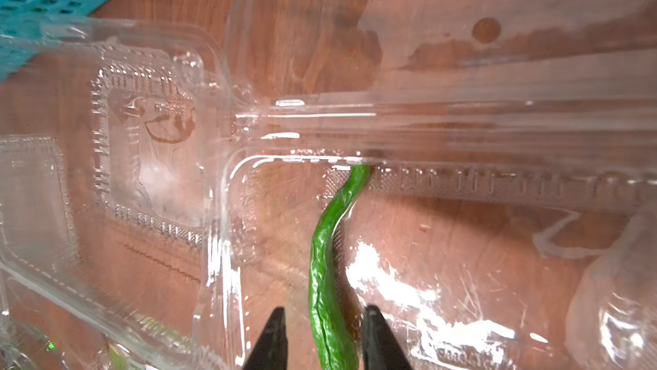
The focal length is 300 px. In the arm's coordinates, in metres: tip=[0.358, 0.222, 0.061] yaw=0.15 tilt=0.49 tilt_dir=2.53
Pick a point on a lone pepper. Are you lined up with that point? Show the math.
Lone pepper: pixel (323, 277)
Spot straight below the gripper: (372, 259)
Error right in the image: about -0.023 m
Error up in the image: about -0.010 m
Image right, in the arm's axes = (cos(yaw), sin(yaw)) = (cos(0.15), sin(0.15)) = (0.989, 0.149)
Image up, in the arm's axes = (-sin(yaw), cos(yaw)) = (-0.149, 0.989)
Move = error right * image right + error up * image up = -0.023 * (0.989, 0.149) + (-0.010) * (-0.149, 0.989) = (-0.021, -0.013) m
New position = tip + move = (0.358, 0.222) + (-0.021, -0.013) = (0.337, 0.209) m
Length of the move = sqrt((-0.021)^2 + (-0.013)^2) = 0.025 m
Lined up (within 0.02 m)? 0.025 >= 0.02, so no
